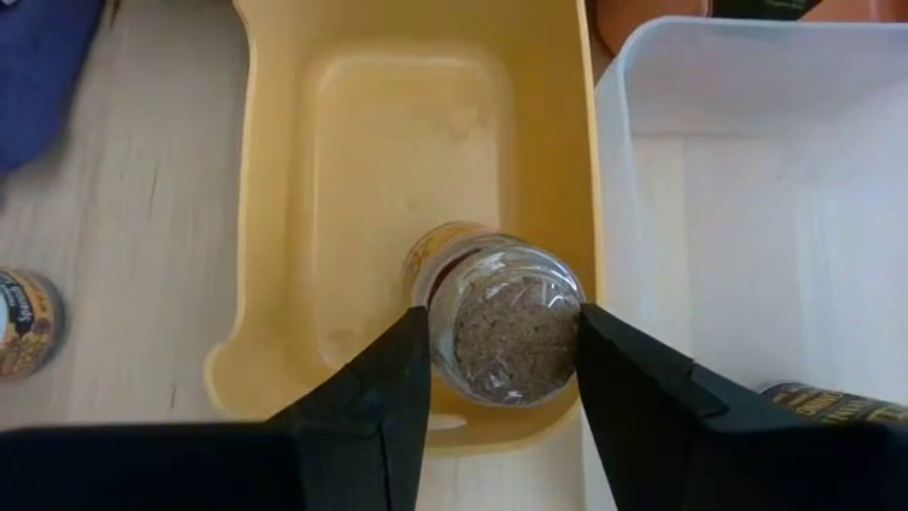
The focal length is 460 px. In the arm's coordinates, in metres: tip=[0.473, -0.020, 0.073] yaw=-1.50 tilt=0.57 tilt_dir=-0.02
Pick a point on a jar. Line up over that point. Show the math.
Jar: at (500, 291)
Spot straight below the gripper: (496, 335)
Gap right in the picture: about -0.001 m
Gap up in the picture: about 0.009 m
Picture right, in the arm's axes = (cos(yaw), sin(yaw)) = (cos(-1.50), sin(-1.50)) = (0.071, -0.997)
Picture up, in the arm's axes = (-sin(yaw), cos(yaw)) = (0.997, 0.071)
Move = gap right * picture right + gap up * picture up = -0.001 * (0.071, -0.997) + 0.009 * (0.997, 0.071) = (0.009, 0.002) m
Target = tip + move = (0.473, -0.020) + (0.009, 0.002) = (0.482, -0.018) m
Length of the move = sqrt(0.009^2 + 0.002^2) = 0.009 m
Lined up already (within 0.02 m)? 0.009 < 0.02, so yes
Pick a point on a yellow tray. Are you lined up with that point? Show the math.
Yellow tray: at (420, 114)
Spot straight below the gripper: (496, 335)
Gap right in the picture: about -0.021 m
Gap up in the picture: about 0.092 m
Picture right, in the arm's axes = (cos(yaw), sin(yaw)) = (cos(-1.50), sin(-1.50)) = (0.071, -0.997)
Picture up, in the arm's axes = (-sin(yaw), cos(yaw)) = (0.997, 0.071)
Move = gap right * picture right + gap up * picture up = -0.021 * (0.071, -0.997) + 0.092 * (0.997, 0.071) = (0.090, 0.027) m
Target = tip + move = (0.473, -0.020) + (0.090, 0.027) = (0.563, 0.007) m
Length of the move = sqrt(0.090^2 + 0.027^2) = 0.094 m
Lined up (within 0.02 m)? 0.094 >= 0.02, so no
